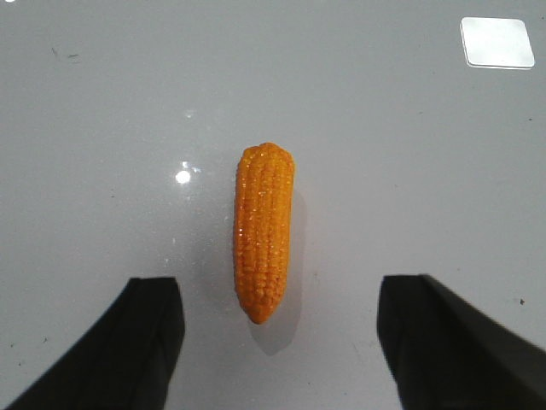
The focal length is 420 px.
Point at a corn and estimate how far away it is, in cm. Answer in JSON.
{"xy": [266, 166], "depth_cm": 31.6}
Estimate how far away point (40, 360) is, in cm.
29.5
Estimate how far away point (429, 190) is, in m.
0.35
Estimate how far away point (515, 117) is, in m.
0.39
